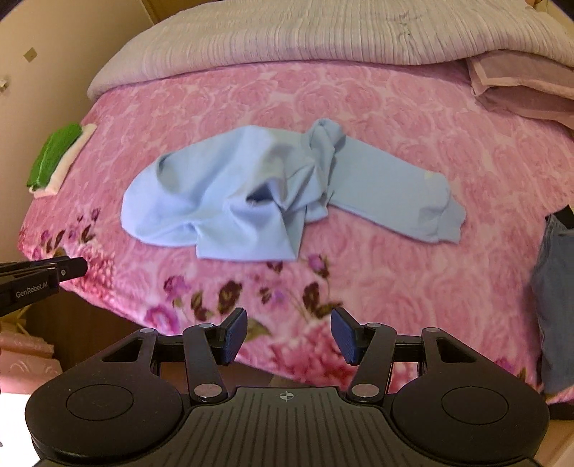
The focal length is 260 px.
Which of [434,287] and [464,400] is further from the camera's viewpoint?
[434,287]

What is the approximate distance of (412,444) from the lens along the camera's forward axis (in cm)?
3.9

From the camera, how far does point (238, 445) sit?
41mm

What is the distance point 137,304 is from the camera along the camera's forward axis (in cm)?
49.7

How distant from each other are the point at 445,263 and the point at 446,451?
482mm

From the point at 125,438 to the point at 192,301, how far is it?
463 mm

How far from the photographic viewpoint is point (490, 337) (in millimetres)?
368

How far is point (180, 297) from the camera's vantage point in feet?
1.581

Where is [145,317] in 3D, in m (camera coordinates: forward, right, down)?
(0.487, -0.276, 0.135)

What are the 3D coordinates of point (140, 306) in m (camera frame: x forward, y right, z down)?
(0.495, -0.292, 0.116)

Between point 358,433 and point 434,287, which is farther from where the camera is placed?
point 434,287

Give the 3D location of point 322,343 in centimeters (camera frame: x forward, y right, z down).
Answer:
(41.9, 6.8, 15.1)

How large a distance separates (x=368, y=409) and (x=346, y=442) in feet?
0.038

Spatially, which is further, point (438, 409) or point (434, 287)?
point (434, 287)

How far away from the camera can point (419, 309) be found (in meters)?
0.414

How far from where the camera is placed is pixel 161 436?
0.041 metres

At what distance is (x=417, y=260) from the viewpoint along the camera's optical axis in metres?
0.442

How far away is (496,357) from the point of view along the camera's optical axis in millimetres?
347

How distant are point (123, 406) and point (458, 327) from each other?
0.504 meters

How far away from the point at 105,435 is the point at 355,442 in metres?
0.051

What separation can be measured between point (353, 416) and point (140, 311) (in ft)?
1.789
